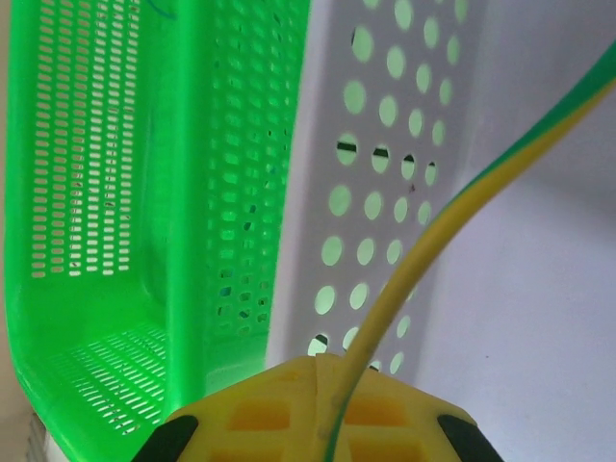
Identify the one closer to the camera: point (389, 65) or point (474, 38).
point (389, 65)
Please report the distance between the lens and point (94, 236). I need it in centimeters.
31.5
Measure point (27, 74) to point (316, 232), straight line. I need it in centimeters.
30.2
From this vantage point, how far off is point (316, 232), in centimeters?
10.6
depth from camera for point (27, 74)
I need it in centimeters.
28.3
